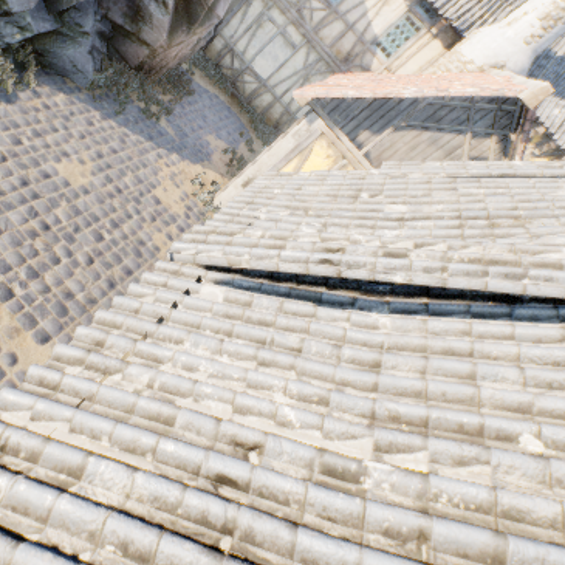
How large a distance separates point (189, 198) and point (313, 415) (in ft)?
27.6

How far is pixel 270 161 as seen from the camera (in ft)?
32.2

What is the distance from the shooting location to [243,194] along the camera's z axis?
5.00 meters

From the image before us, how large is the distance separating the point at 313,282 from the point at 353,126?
21.6 ft

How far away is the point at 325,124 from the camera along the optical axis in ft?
30.3

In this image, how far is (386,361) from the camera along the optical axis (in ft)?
8.73

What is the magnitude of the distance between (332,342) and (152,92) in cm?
1018

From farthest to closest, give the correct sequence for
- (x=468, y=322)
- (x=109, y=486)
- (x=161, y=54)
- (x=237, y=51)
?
(x=237, y=51)
(x=161, y=54)
(x=468, y=322)
(x=109, y=486)

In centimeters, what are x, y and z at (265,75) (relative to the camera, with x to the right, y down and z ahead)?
(-54, -661, 1519)

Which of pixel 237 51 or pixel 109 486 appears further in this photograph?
pixel 237 51

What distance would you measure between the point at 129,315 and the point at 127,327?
0.16 m

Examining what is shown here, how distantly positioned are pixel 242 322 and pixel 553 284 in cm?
167

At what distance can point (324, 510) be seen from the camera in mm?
1860

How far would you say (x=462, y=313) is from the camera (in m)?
3.03

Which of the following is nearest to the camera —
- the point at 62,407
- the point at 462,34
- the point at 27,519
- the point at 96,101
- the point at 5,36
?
the point at 27,519

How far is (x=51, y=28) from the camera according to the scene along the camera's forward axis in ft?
26.8

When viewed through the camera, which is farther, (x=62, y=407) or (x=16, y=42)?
(x=16, y=42)

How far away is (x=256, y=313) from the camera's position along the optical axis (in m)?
2.96

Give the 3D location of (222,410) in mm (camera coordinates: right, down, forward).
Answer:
(-279, 553, 2249)

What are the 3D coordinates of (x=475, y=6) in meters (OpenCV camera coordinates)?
(5.14, -7.45, 13.52)

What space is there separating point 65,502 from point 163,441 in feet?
1.36

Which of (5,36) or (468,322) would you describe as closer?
(468,322)

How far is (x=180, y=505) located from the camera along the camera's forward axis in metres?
1.76
